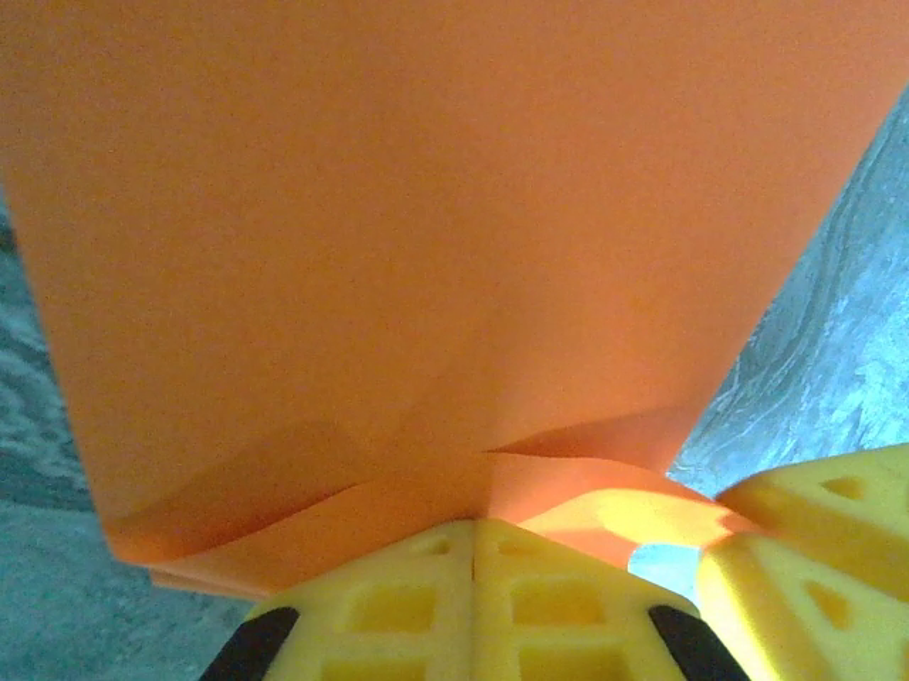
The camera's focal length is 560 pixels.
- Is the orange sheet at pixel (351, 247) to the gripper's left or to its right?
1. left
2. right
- 1
